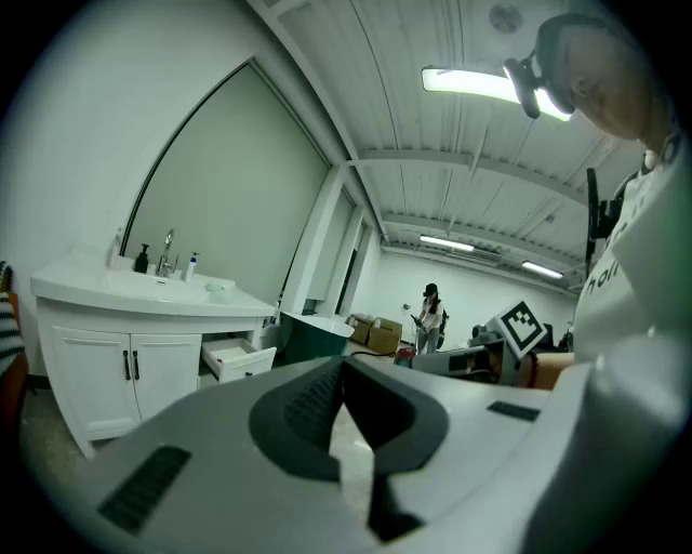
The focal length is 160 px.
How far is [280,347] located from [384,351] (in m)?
2.046

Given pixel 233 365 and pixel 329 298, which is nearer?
pixel 233 365

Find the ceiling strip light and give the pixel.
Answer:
(487, 87)

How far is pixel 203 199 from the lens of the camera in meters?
0.861

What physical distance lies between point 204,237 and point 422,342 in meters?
2.866

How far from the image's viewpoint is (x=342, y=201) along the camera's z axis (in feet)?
8.202

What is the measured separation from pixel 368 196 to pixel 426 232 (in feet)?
5.177

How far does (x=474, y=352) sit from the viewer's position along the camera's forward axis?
0.168 meters

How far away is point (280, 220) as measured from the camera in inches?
61.94

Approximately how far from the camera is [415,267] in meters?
4.349

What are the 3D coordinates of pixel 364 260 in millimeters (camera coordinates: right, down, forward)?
(436, -403, 3542)

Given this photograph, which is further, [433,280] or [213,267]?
[433,280]

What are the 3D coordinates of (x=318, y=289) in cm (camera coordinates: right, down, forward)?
(-41.7, 17.1, 252.5)

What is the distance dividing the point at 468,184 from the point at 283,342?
120.22 inches

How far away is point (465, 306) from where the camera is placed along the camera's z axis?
3751 millimetres

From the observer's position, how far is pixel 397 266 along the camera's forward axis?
4.508m

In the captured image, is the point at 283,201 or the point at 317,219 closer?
the point at 283,201

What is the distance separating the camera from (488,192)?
5.760 ft
